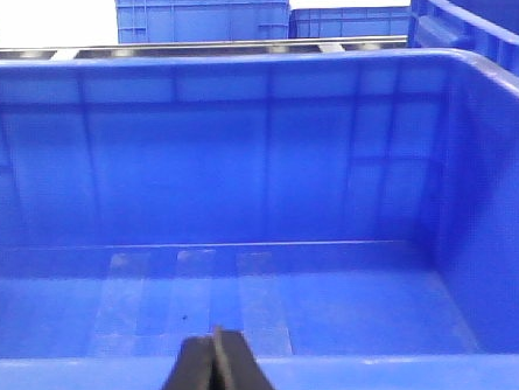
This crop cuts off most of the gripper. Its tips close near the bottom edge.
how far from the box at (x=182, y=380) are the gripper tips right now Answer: 2.5 centimeters.
